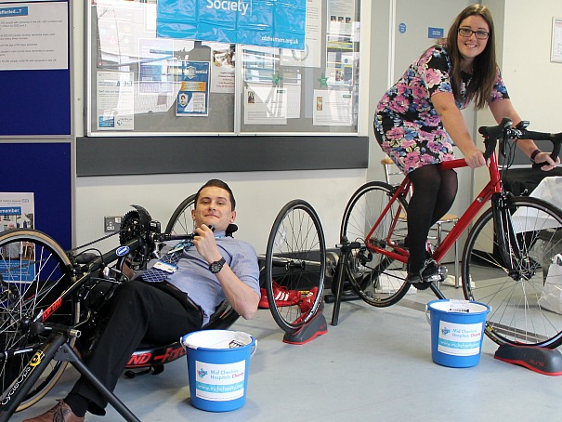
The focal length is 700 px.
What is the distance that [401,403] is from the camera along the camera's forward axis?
2591mm

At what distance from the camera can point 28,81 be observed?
3272 millimetres

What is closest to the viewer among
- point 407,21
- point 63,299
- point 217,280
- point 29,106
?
point 63,299

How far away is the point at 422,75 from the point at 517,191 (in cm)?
179

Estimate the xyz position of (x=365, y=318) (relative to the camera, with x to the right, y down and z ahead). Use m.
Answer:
(0.46, 0.58, 3.78)

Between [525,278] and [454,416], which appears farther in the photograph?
[525,278]

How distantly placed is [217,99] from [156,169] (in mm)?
553

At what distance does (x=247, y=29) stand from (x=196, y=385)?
2226mm

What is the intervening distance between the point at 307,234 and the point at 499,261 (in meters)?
1.79

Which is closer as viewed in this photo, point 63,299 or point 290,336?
point 63,299

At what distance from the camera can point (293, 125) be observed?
420 cm

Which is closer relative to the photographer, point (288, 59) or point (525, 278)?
point (525, 278)

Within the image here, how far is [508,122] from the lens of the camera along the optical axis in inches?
120

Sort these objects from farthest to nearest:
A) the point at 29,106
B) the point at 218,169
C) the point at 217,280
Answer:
1. the point at 218,169
2. the point at 29,106
3. the point at 217,280

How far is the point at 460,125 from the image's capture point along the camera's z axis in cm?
310

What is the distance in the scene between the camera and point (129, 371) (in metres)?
2.81

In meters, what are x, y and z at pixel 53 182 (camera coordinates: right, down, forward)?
(-1.09, -0.14, 3.30)

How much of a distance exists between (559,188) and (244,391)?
2.33 m

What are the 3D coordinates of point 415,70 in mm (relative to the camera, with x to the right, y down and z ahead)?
(648, -678, 3372)

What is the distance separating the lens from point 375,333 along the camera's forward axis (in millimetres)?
3510

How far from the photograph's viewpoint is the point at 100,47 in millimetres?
3532

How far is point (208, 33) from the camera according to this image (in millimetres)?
3834

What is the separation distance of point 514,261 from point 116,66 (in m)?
2.18
